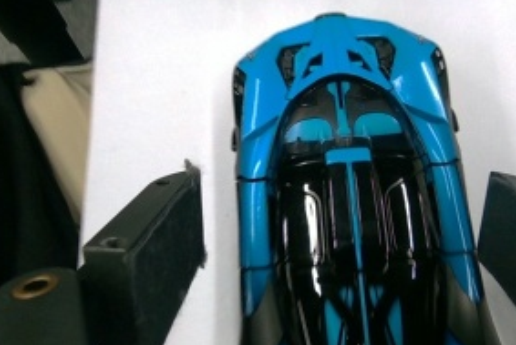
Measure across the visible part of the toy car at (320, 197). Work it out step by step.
Actual size ≈ 6.2 cm
Endpoints: (240, 198), (464, 197)
Apparent size = √((464 − 240)² + (198 − 197)²) = 224 px
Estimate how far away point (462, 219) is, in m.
0.104
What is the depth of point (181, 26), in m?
0.164
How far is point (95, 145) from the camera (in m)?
0.150
